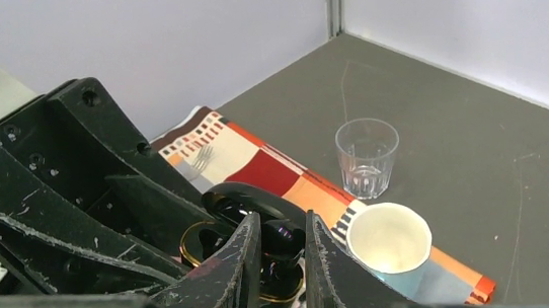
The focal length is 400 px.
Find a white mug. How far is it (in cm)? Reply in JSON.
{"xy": [389, 237], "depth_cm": 42.9}
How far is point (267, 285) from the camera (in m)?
0.155
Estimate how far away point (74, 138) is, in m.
0.179
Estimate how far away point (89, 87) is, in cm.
17.7
